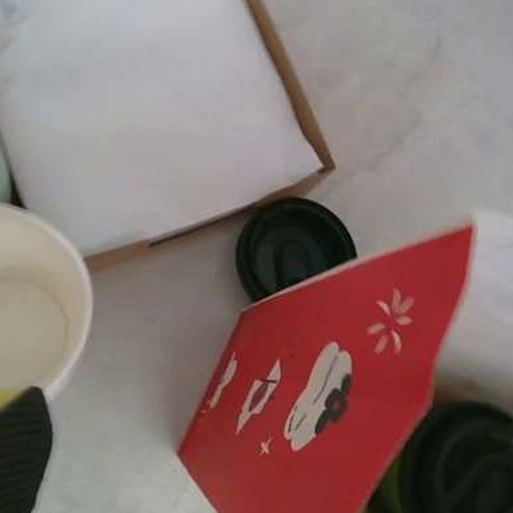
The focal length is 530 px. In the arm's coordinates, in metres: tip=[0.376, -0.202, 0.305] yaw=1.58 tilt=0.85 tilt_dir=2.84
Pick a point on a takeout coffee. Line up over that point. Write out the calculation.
Takeout coffee: at (463, 475)
Spot straight below the gripper: (139, 410)
Error right in the picture ≈ 0.158 m
Error up in the picture ≈ -0.033 m
Picture right, in the arm's axes = (cos(yaw), sin(yaw)) = (cos(1.58), sin(1.58)) = (-0.009, 1.000)
Picture up, in the arm's axes = (-sin(yaw), cos(yaw)) = (-1.000, -0.009)
Move = error right × picture right + error up × picture up = 0.158 × (-0.009, 1.000) + (-0.033) × (-1.000, -0.009) = (0.032, 0.158) m
New position = tip + move = (0.376, -0.202) + (0.032, 0.158) = (0.408, -0.044) m
Distance to move = √(0.032² + 0.158²) = 0.161 m
Lined up before moving (within 0.02 m)? 0.161 ≥ 0.02, so no
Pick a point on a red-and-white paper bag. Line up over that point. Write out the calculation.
Red-and-white paper bag: at (320, 385)
Spot straight below the gripper: (139, 410)
Error right in the picture ≈ 0.045 m
Error up in the picture ≈ 0.009 m
Picture right, in the arm's axes = (cos(yaw), sin(yaw)) = (cos(1.58), sin(1.58)) = (-0.009, 1.000)
Picture up, in the arm's axes = (-sin(yaw), cos(yaw)) = (-1.000, -0.009)
Move = error right × picture right + error up × picture up = 0.045 × (-0.009, 1.000) + 0.009 × (-1.000, -0.009) = (-0.009, 0.045) m
New position = tip + move = (0.376, -0.202) + (-0.009, 0.045) = (0.367, -0.157) m
Distance to move = √((-0.009)² + 0.045²) = 0.046 m
Lined up before moving (within 0.02 m)? 0.046 ≥ 0.02, so no
